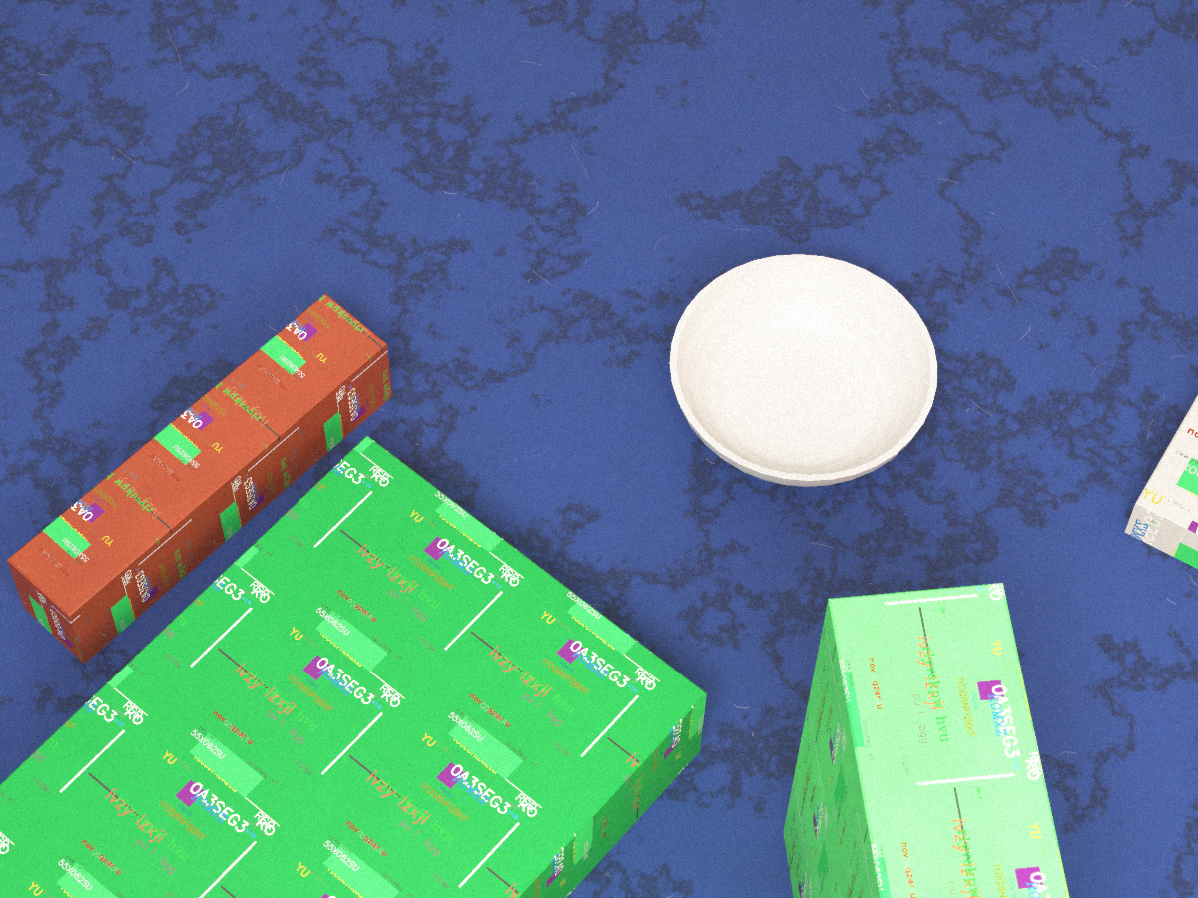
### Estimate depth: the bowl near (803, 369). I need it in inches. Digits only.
47.8

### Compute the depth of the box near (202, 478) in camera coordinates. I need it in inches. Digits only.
44.6

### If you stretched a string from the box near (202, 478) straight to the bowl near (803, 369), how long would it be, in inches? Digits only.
10.8

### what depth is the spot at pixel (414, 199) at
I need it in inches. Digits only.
49.8

